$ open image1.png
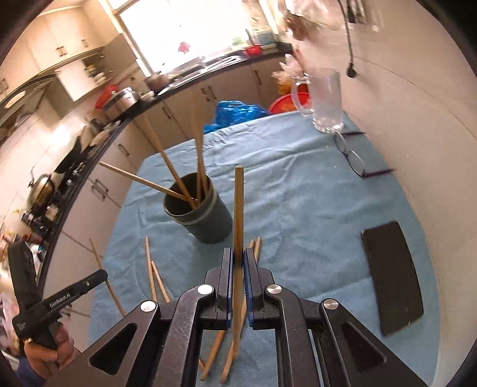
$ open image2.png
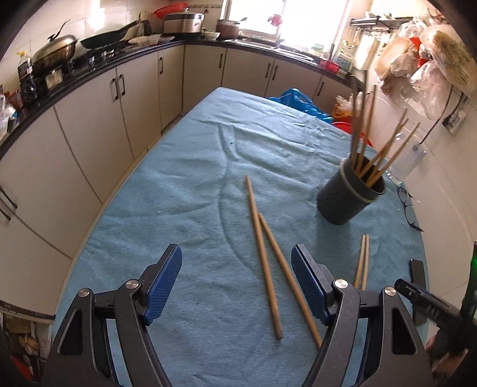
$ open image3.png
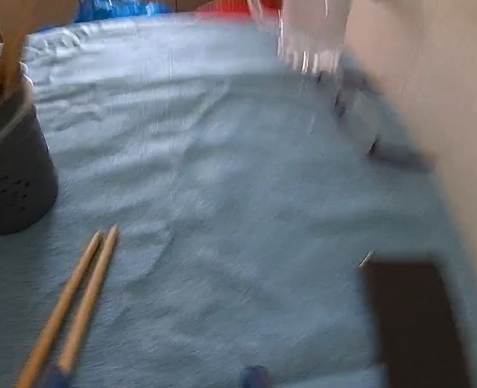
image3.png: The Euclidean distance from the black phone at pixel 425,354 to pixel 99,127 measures 12 inches.
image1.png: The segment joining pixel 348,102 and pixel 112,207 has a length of 57 inches.
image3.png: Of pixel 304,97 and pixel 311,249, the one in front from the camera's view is pixel 311,249.
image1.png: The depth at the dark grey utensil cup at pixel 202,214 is 10 inches.
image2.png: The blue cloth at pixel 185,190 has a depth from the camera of 10 inches.
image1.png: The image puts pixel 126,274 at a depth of 13 inches.
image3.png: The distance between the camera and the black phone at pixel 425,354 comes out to 7 inches.
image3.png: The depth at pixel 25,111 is 7 inches.
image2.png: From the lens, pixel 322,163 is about 14 inches away.
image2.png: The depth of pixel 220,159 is 12 inches.
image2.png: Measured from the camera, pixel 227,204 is 10 inches away.
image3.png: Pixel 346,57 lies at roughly 18 inches from the camera.
